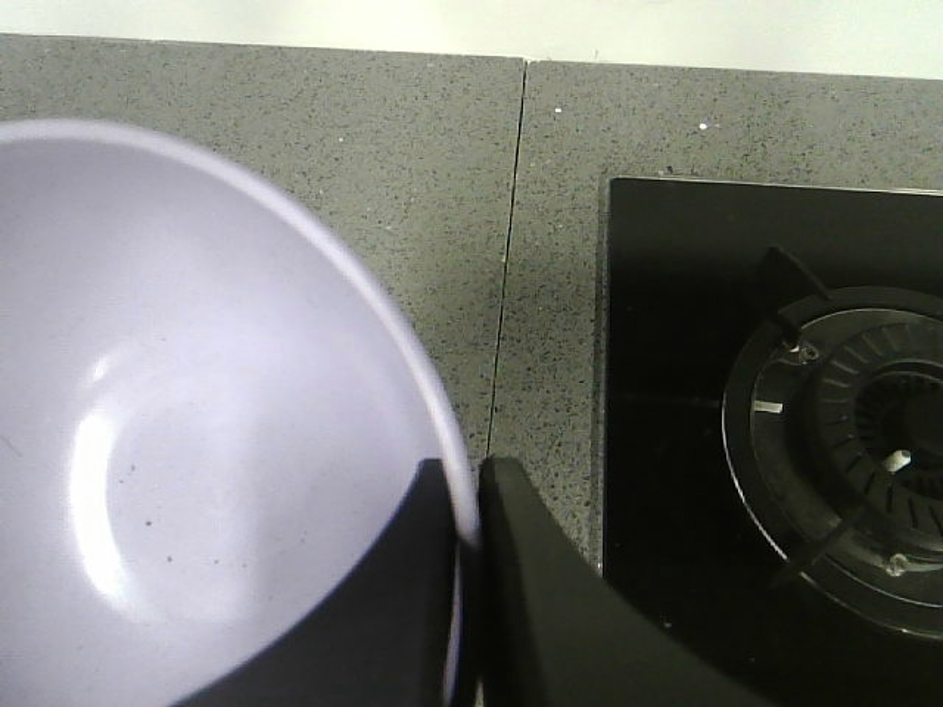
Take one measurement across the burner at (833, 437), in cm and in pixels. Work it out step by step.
Real size ≈ 16.3 cm
Endpoints: (833, 290), (833, 598)
Apparent size = 598 − 290 = 308 px
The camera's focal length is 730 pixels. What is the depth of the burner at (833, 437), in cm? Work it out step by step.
Distance = focal length × real size ÷ apparent size = 730 × 16.3 ÷ 308 = 38.6 cm
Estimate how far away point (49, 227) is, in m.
0.141
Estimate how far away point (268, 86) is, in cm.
52.2
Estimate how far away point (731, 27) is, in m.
0.501
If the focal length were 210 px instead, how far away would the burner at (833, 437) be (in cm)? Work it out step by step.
Distance = focal length × real size ÷ apparent size = 210 × 16.3 ÷ 308 = 11.1 cm
